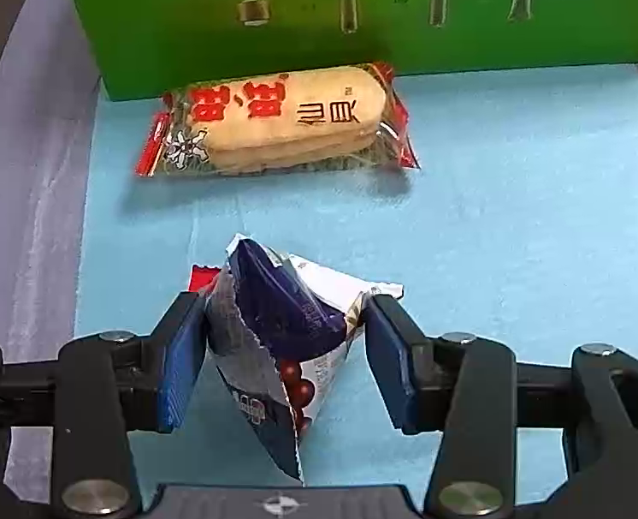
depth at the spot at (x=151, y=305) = 0.214 meters.
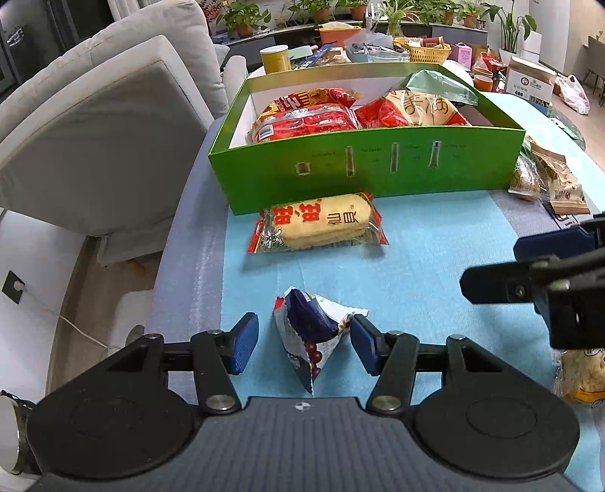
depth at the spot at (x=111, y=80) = 0.266 meters.
